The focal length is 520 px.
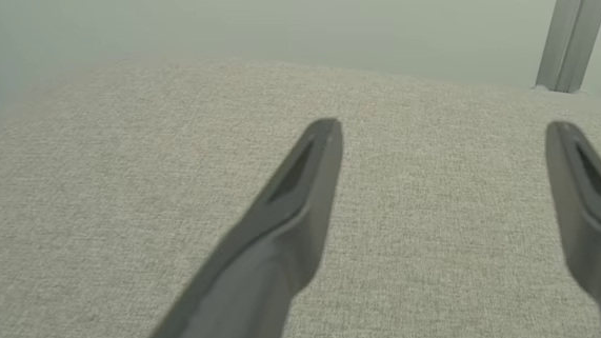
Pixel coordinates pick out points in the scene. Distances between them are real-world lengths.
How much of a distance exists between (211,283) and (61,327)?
208 millimetres

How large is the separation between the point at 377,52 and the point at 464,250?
0.549 meters

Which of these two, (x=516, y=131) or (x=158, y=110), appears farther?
(x=158, y=110)

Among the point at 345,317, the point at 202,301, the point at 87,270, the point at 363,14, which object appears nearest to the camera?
the point at 202,301

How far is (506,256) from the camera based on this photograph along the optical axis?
27.0cm

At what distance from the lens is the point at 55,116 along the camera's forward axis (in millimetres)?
413

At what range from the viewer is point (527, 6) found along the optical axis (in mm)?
682

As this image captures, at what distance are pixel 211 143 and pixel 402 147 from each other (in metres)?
0.128

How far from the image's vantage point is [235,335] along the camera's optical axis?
2.83 inches

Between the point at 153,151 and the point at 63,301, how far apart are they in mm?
118

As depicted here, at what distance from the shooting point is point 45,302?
26.9cm

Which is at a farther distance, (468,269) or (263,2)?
(263,2)

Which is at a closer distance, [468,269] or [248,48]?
[468,269]

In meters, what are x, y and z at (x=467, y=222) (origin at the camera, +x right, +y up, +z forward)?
(0.096, -0.032, 0.291)

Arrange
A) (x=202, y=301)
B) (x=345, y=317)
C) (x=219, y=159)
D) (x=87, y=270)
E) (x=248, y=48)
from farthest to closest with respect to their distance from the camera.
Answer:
1. (x=248, y=48)
2. (x=219, y=159)
3. (x=87, y=270)
4. (x=345, y=317)
5. (x=202, y=301)

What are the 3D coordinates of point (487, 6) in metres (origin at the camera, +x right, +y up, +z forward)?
(0.268, 0.235, 0.696)

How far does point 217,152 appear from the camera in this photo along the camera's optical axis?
357mm

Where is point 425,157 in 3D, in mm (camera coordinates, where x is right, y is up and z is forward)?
(84, 7, 345)

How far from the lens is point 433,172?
33.0 cm

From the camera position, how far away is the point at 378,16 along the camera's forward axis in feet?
2.435

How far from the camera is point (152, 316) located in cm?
25.8

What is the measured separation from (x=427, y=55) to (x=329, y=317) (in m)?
0.593

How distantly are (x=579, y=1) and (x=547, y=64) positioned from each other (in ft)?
0.352
